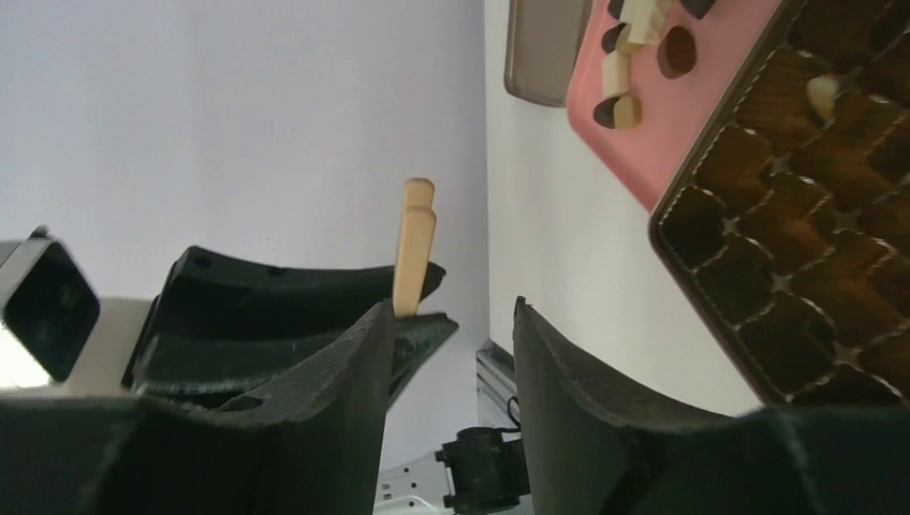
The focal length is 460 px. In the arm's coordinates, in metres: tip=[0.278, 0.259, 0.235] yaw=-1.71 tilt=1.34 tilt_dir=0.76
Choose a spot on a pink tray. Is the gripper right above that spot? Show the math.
Pink tray: pixel (643, 152)
Where the gripper would land: (859, 267)
Gap right in the picture: about -0.207 m
Gap up in the picture: about 0.046 m
Picture right, in the arm's axes = (cos(yaw), sin(yaw)) = (cos(-1.71), sin(-1.71)) = (-0.139, -0.990)
Picture up, in the arm's axes = (-sin(yaw), cos(yaw)) = (0.990, -0.139)
Move = gap right * picture right + gap up * picture up = -0.207 * (-0.139, -0.990) + 0.046 * (0.990, -0.139) = (0.074, 0.199) m
New position = tip + move = (0.278, 0.259) + (0.074, 0.199) = (0.352, 0.458) m
Length of the move = sqrt(0.074^2 + 0.199^2) = 0.212 m
Lined up (within 0.02 m)? 0.212 >= 0.02, so no
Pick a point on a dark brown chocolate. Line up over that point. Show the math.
Dark brown chocolate: pixel (677, 56)
Where the gripper would land: (859, 267)
Gap right in the picture: about -0.162 m
Gap up in the picture: about 0.116 m
Picture right, in the arm's axes = (cos(yaw), sin(yaw)) = (cos(-1.71), sin(-1.71)) = (-0.139, -0.990)
Picture up, in the arm's axes = (-sin(yaw), cos(yaw)) = (0.990, -0.139)
Move = gap right * picture right + gap up * picture up = -0.162 * (-0.139, -0.990) + 0.116 * (0.990, -0.139) = (0.137, 0.144) m
New position = tip + move = (0.278, 0.259) + (0.137, 0.144) = (0.415, 0.403) m
Length of the move = sqrt(0.137^2 + 0.144^2) = 0.199 m
Lined up to begin with (within 0.02 m)? 0.199 >= 0.02, so no
